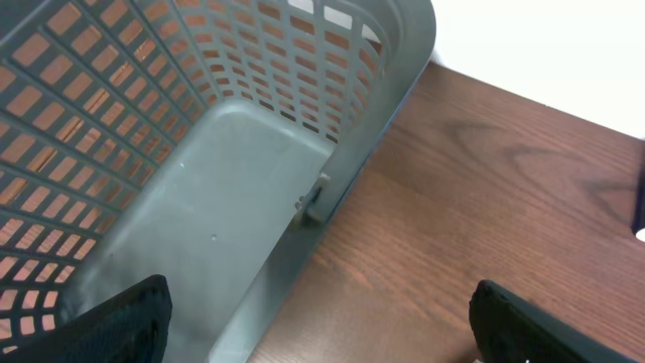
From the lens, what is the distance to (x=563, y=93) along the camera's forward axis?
0.46 m

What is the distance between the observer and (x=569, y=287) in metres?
0.40

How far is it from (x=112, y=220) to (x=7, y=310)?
0.12 metres

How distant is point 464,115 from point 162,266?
467 millimetres

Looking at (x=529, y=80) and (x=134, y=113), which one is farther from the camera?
(x=529, y=80)

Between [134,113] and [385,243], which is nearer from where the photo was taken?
[134,113]

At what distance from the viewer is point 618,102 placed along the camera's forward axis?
0.43m

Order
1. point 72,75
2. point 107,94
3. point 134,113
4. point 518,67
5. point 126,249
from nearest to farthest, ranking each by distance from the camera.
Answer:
1. point 72,75
2. point 107,94
3. point 134,113
4. point 126,249
5. point 518,67

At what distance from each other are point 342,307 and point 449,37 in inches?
15.74

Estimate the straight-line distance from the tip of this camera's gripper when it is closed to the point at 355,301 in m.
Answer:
0.33

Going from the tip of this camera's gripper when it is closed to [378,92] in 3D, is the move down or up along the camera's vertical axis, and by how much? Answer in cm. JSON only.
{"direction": "up", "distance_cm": 8.3}

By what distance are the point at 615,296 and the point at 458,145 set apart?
0.851 feet

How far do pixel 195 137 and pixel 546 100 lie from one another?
0.51m

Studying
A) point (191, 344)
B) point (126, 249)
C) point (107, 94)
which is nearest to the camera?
point (107, 94)

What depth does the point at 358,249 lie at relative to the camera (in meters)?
0.42

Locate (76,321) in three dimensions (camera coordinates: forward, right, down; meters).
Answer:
(0.066, -0.051, 0.028)

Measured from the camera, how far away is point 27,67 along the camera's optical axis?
0.850 ft

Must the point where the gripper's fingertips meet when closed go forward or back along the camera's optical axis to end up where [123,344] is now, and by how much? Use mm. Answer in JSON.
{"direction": "back", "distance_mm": 20}

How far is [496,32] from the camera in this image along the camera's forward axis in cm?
42.7

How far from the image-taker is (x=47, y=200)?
0.32 m

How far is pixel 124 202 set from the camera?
16.11 inches

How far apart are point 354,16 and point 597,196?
0.41 m

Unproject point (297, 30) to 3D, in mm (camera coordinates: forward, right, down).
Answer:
(289, -25, -134)

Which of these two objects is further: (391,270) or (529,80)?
(529,80)

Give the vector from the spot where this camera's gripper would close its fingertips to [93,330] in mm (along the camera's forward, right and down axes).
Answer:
(-31, -45, -4)

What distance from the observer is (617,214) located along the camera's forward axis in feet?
1.39

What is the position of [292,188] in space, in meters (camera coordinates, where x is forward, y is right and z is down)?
(0.438, -0.044, 0.008)
